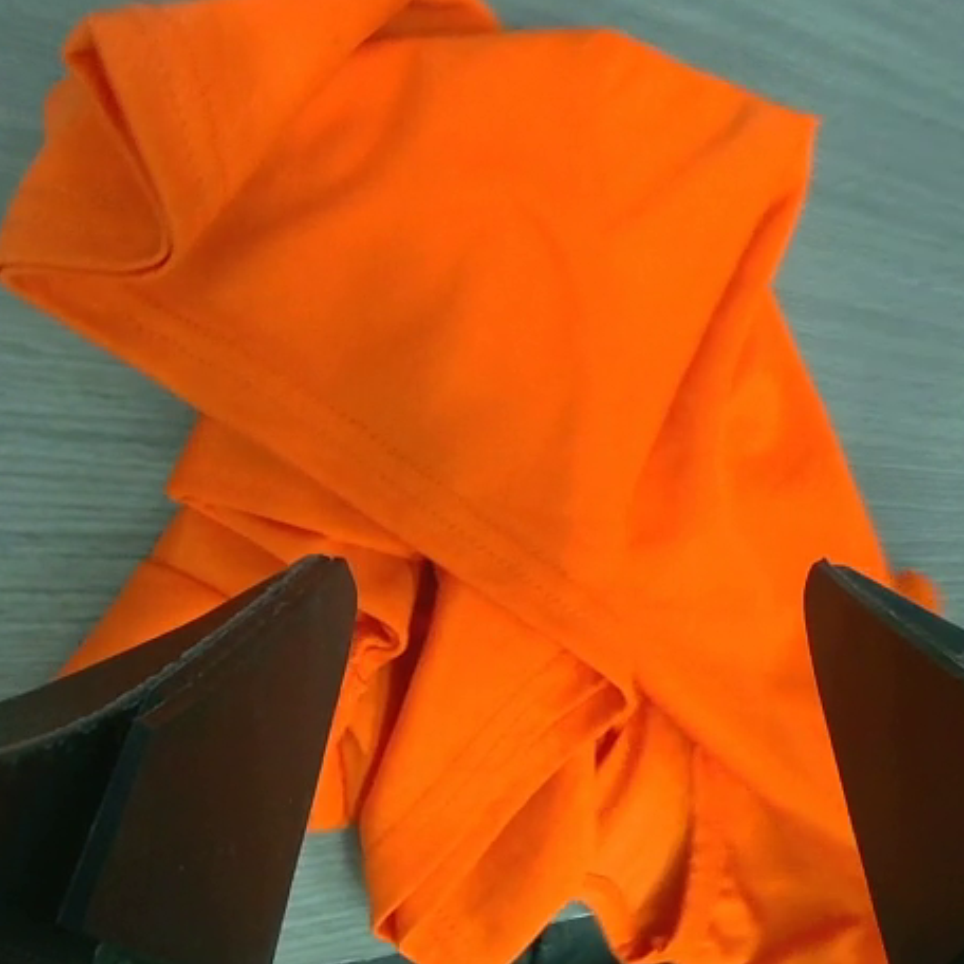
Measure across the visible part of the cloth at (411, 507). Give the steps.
True size ≈ 21.4 cm
Edge pixels: (148, 559), (829, 425)
Size in pixels = √((829 - 148)² + (559 - 425)²) = 694 px
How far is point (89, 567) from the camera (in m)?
0.208
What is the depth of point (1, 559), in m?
0.199
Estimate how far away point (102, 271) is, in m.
0.179
